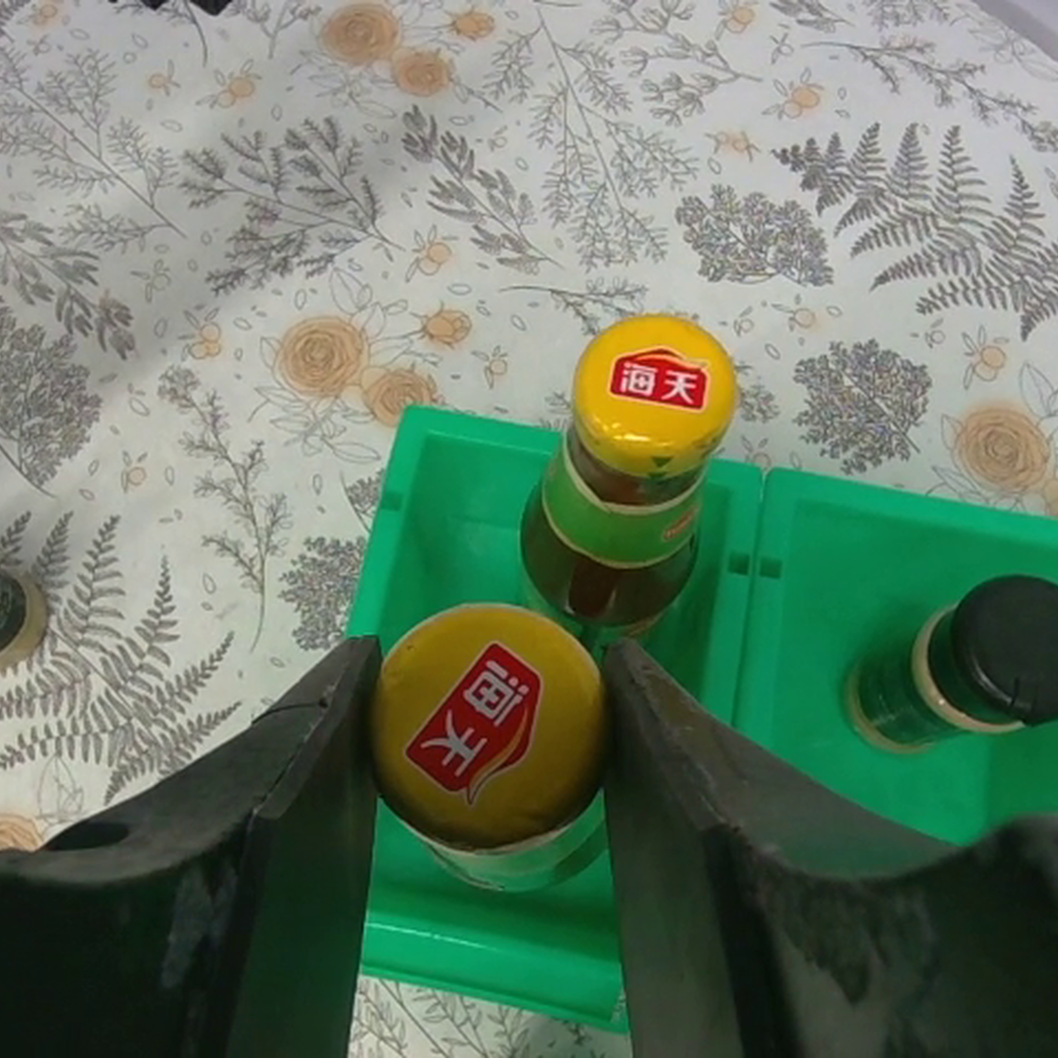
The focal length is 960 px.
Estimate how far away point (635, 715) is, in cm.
10.9
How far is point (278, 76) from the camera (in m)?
0.464
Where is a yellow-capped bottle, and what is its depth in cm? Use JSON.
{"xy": [613, 512], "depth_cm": 22.0}
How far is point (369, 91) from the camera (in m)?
0.459
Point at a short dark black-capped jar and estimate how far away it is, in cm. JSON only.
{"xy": [997, 671], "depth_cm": 25.5}
